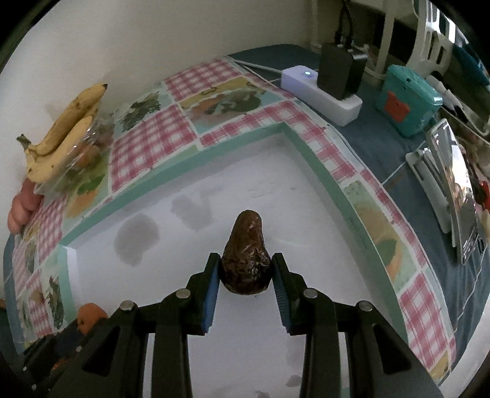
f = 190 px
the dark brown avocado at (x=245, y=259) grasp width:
28 mm.
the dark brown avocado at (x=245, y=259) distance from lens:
106 mm.
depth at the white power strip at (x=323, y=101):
189 mm.
